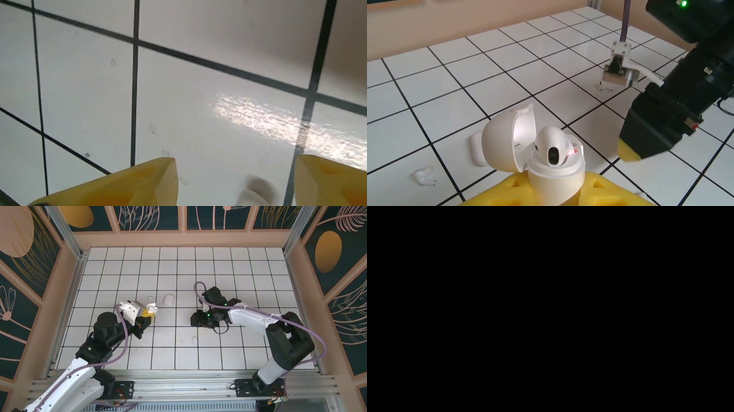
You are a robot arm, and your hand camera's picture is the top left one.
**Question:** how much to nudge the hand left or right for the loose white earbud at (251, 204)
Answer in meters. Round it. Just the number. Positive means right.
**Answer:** +0.01

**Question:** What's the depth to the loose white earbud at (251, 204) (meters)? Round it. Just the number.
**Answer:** 0.15

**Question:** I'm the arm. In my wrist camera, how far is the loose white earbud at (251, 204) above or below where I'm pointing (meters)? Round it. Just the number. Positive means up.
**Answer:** -0.06

